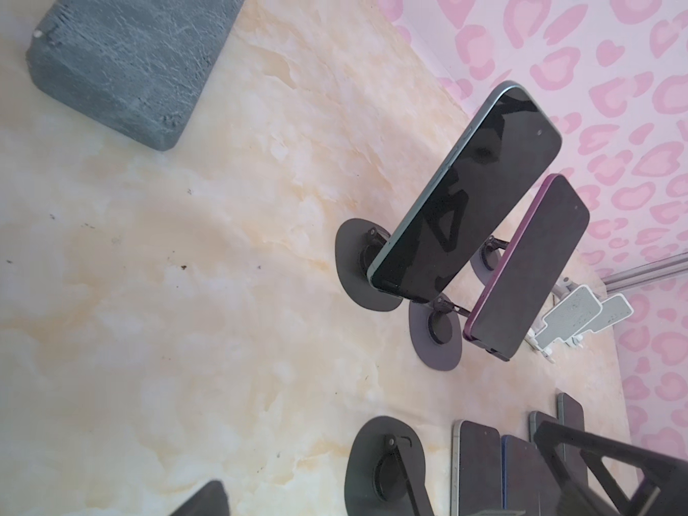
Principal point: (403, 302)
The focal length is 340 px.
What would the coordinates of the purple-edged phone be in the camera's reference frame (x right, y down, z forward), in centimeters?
(12.6, -4.3, 29.3)
